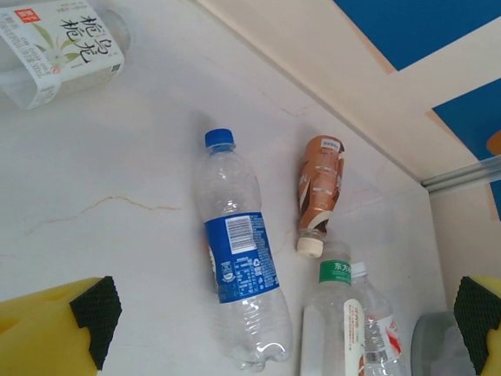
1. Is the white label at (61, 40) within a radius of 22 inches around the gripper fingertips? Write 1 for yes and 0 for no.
1
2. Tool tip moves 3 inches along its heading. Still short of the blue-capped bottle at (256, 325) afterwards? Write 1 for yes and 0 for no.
1
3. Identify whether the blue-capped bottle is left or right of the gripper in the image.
left
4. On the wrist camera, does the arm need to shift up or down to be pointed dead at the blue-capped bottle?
down
